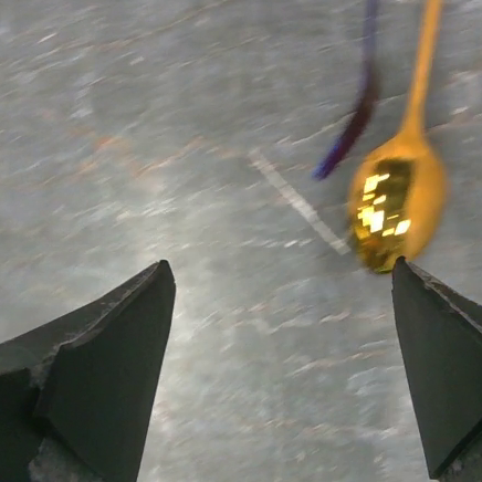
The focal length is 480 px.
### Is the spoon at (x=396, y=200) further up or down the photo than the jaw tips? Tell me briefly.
The spoon at (x=396, y=200) is further up in the photo.

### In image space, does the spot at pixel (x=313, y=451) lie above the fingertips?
No.

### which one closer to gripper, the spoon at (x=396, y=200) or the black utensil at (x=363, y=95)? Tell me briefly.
It's the spoon that's closer.

